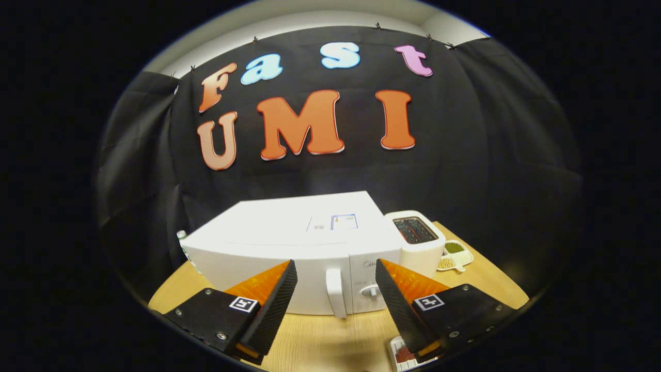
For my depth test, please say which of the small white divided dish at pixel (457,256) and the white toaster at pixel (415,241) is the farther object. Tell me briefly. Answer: The small white divided dish is farther.
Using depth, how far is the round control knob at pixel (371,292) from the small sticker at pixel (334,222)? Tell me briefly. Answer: Looks like 146 mm.
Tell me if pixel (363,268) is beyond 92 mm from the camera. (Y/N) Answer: Y
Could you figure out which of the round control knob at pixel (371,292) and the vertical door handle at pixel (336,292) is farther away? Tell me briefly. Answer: Looks like the round control knob.
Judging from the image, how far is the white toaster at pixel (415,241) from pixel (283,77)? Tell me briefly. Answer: They're about 828 mm apart.
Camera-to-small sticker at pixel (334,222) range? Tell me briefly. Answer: The depth is 274 mm.
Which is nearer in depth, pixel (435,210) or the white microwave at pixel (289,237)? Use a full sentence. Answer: It looks like the white microwave at pixel (289,237) is nearer.
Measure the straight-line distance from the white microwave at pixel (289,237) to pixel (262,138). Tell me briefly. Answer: About 576 mm apart.
